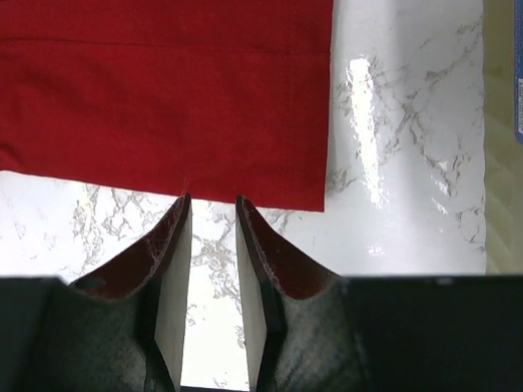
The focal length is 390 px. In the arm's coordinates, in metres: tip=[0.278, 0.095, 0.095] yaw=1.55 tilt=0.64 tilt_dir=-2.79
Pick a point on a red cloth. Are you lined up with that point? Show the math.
Red cloth: pixel (120, 81)
Going straight down, the gripper lands at: (248, 152)
Error right in the picture ≈ -0.077 m
Error up in the picture ≈ 0.038 m
Picture right, in the arm's axes = (cos(yaw), sin(yaw)) = (cos(1.55), sin(1.55)) = (0.021, 1.000)
Picture up, in the arm's axes = (-sin(yaw), cos(yaw)) = (-1.000, 0.021)
Move = error right × picture right + error up × picture up = -0.077 × (0.021, 1.000) + 0.038 × (-1.000, 0.021) = (-0.040, -0.076) m
Goal = tip + move = (0.278, 0.095) + (-0.040, -0.076) = (0.238, 0.019) m
Distance to move = √((-0.040)² + (-0.076)²) = 0.086 m
Lined up (within 0.02 m)? 0.086 ≥ 0.02, so no
